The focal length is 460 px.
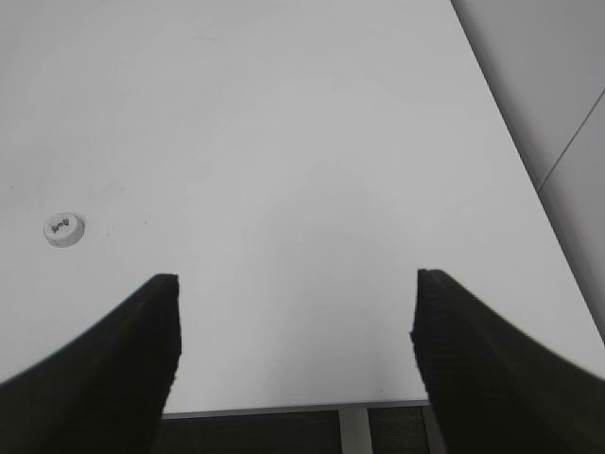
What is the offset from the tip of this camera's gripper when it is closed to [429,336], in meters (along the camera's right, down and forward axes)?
(0.030, 0.004, -0.012)

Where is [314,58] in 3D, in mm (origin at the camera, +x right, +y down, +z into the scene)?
(11, -172, 529)

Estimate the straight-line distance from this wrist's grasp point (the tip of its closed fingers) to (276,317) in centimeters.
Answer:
23.7

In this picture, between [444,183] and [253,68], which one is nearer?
[444,183]

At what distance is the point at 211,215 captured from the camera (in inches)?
15.82

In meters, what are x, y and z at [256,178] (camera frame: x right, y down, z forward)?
(-0.044, -0.029, 0.427)

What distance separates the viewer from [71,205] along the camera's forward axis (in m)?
0.408

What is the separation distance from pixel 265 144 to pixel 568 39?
0.292m

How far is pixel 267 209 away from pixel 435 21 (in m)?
0.345

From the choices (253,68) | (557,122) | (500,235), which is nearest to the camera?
(500,235)

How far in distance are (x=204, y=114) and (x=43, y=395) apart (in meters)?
0.427

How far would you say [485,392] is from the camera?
8.1 centimetres

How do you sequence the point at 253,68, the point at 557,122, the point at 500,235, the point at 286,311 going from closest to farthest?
the point at 286,311 < the point at 500,235 < the point at 557,122 < the point at 253,68

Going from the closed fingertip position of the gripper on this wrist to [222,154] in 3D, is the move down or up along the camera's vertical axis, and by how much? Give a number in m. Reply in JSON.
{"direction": "up", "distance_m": 0.078}

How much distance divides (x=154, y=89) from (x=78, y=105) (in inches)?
3.05

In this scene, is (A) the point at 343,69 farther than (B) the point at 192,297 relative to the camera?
Yes

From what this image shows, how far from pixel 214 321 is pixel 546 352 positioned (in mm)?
294

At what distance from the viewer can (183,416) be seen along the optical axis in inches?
12.43

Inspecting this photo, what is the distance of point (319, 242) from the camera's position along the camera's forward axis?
15.30 inches

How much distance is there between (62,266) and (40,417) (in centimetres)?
34.5

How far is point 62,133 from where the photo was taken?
46.1 centimetres

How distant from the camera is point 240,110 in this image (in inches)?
18.82

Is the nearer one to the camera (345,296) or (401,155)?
(345,296)

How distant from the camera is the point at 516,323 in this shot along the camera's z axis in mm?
354

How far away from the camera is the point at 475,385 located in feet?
0.280

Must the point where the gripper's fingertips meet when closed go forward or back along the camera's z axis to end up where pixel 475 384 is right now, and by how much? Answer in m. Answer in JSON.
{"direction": "back", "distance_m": 0.036}

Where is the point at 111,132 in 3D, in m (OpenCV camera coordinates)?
(-0.191, -0.076, 0.460)
